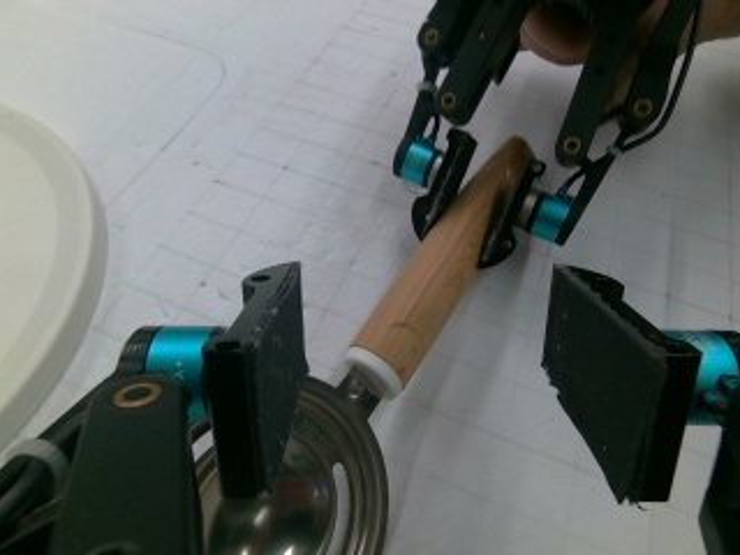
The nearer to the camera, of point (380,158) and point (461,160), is point (461,160).
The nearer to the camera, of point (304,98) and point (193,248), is point (193,248).
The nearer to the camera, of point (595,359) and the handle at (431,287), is point (595,359).
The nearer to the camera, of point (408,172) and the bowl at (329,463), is the bowl at (329,463).
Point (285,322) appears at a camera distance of 92 mm.
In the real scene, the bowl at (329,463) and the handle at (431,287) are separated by 59 mm, point to point.
